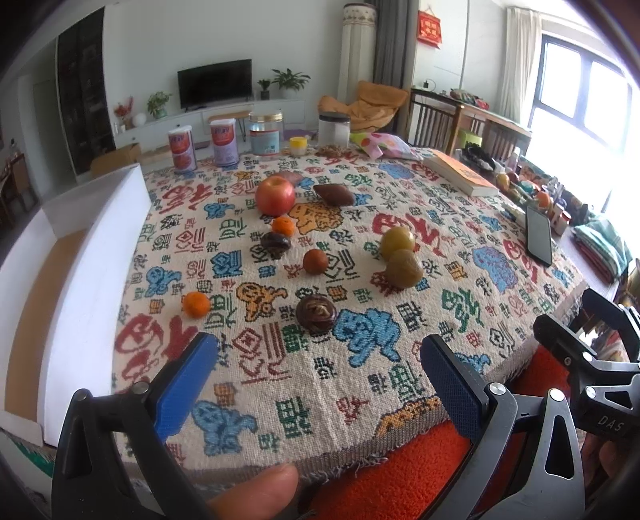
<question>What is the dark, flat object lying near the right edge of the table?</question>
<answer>It is a smartphone with its screen off.</answer>
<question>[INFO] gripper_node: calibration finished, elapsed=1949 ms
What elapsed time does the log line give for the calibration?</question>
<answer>1949 ms</answer>
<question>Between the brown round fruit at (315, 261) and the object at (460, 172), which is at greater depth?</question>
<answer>object at (460, 172)</answer>
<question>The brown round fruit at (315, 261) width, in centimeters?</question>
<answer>3.1</answer>
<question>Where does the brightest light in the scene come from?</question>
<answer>The window on the right</answer>
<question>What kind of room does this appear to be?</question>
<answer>A living room</answer>
